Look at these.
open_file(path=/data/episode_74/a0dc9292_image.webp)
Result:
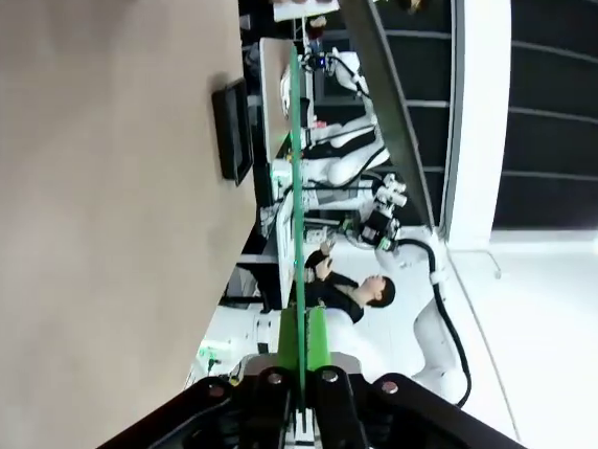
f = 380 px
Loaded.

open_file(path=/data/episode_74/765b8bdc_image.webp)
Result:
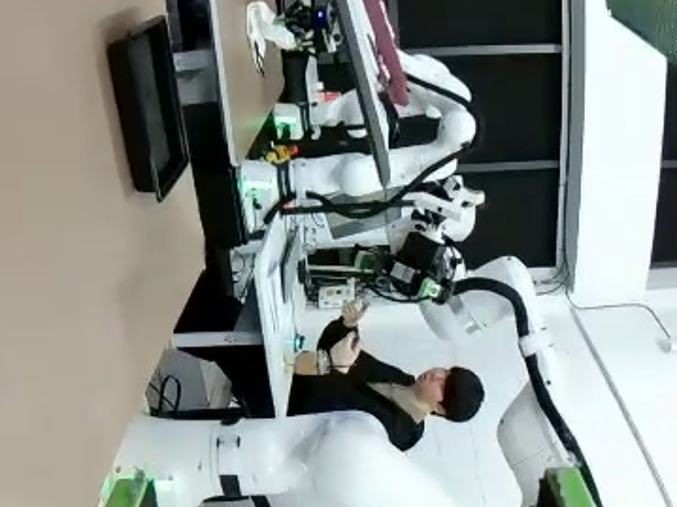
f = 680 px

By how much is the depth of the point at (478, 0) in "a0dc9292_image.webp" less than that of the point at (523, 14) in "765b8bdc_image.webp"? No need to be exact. 1.0 m
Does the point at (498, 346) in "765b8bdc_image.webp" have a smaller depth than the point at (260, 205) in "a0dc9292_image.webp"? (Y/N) N
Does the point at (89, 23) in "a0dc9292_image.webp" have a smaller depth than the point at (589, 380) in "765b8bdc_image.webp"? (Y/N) Y
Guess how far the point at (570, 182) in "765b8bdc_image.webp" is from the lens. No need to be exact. 4.8 m
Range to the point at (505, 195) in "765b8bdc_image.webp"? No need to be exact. 5.0 m
